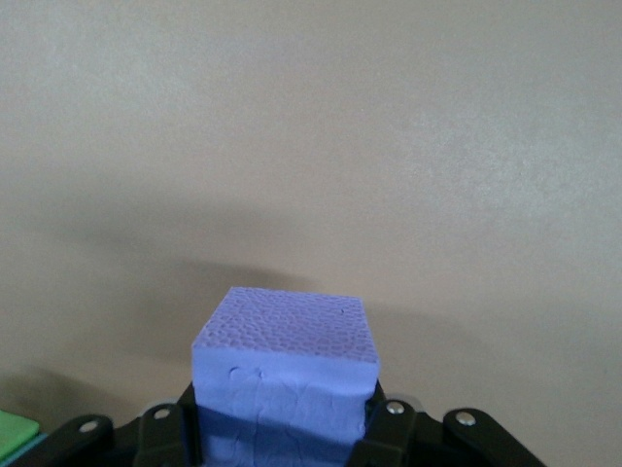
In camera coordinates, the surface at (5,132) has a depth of 24.7 cm.
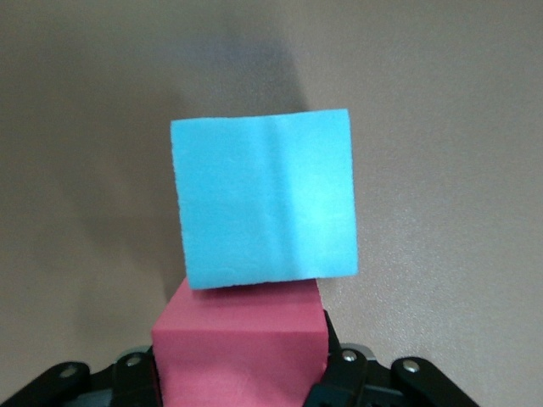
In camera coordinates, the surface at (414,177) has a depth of 16.9 cm.
